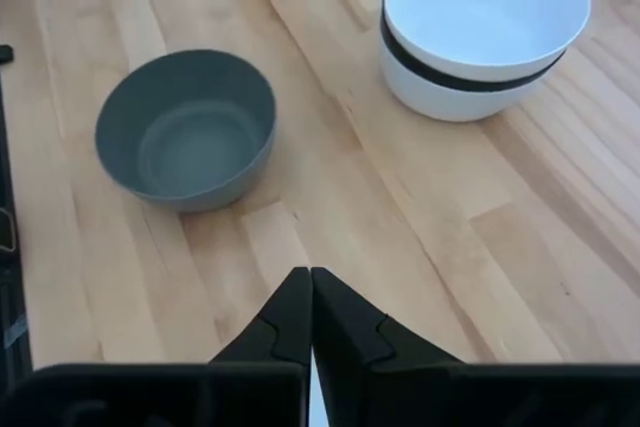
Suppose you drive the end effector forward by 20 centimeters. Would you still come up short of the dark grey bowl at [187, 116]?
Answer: Yes.
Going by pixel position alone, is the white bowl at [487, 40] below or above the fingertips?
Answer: Above.
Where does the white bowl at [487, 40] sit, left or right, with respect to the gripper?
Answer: right
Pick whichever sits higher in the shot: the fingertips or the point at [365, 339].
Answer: The fingertips.
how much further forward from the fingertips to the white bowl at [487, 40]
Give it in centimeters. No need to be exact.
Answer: 32
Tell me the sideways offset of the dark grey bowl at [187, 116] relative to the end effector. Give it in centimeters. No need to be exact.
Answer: 11 left
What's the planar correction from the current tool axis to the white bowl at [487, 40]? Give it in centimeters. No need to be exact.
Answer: 20 right, 8 up
